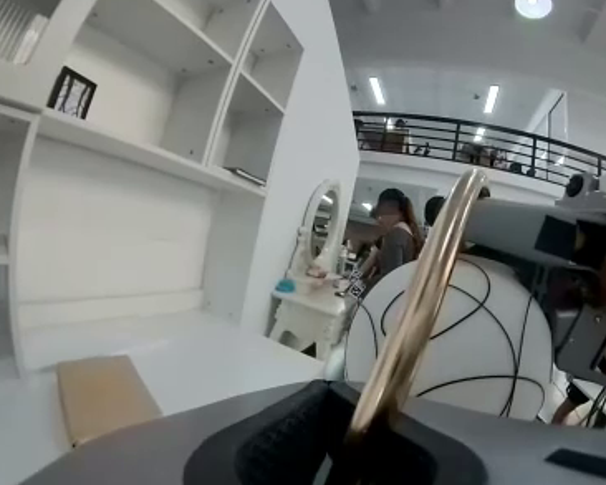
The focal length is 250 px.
Looking through the camera, the point at (327, 351) is about 1.42 m away.
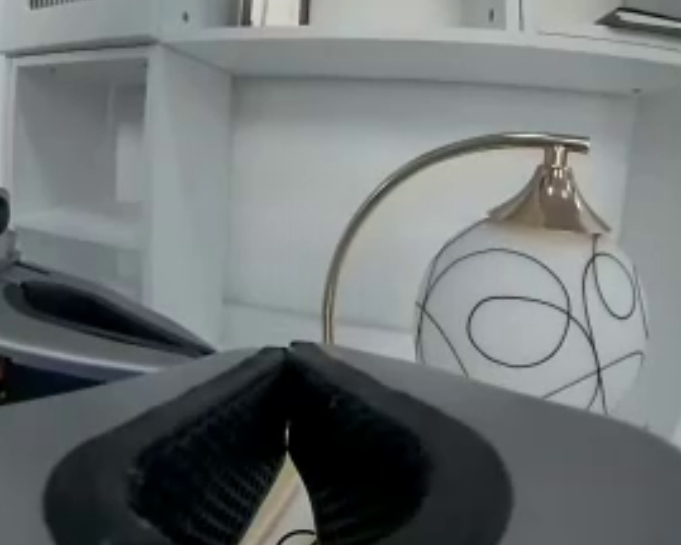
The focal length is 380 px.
Looking through the camera, the point at (8, 107) is about 0.41 m away.
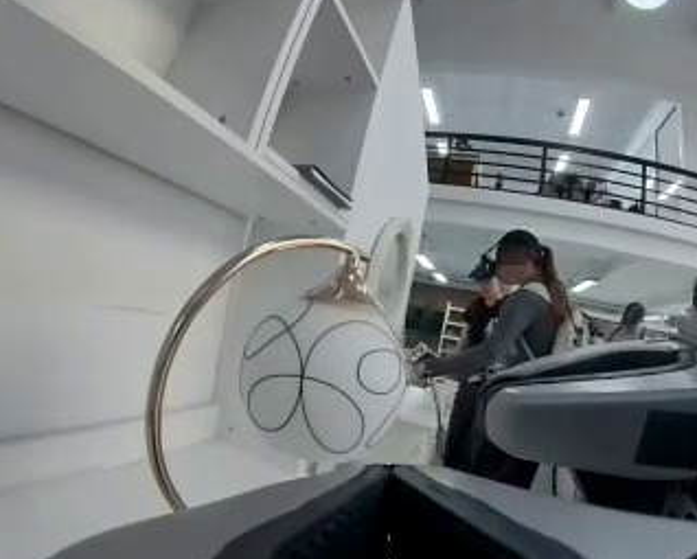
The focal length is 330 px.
Looking through the camera, the point at (588, 23) is about 3.21 m away.
